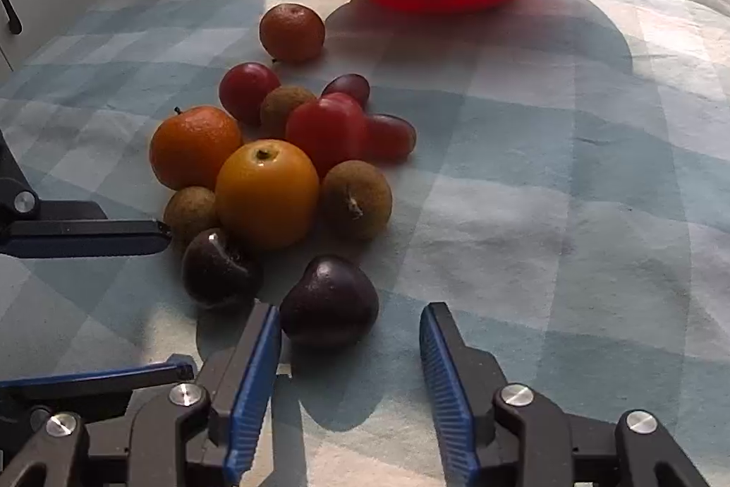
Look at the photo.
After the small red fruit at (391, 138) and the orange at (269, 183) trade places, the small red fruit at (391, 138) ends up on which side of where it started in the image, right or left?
Left.
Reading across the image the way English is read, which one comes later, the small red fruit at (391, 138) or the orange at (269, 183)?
The small red fruit.
